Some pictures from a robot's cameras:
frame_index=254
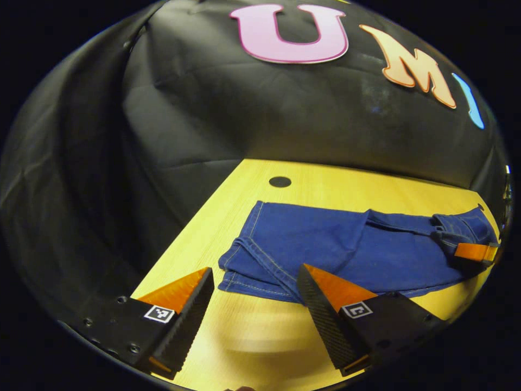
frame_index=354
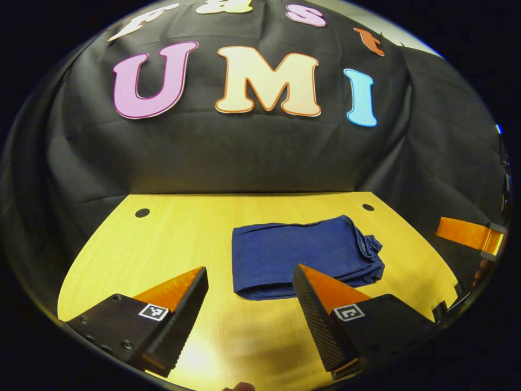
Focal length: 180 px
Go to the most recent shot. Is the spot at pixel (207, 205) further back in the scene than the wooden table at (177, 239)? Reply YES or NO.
YES
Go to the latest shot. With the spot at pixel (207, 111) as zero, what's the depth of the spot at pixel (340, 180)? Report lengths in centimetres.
by 21.1 cm
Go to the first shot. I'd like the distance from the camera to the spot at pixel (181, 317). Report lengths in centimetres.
About 6.3 cm from the camera.
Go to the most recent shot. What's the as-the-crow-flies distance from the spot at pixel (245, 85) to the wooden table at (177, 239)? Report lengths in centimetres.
It comes to 52.9 cm.
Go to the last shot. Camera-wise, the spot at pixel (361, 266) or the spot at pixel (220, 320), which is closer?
Going with the spot at pixel (220, 320).
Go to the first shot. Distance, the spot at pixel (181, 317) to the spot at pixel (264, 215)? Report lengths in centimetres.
Close to 24.6 cm.
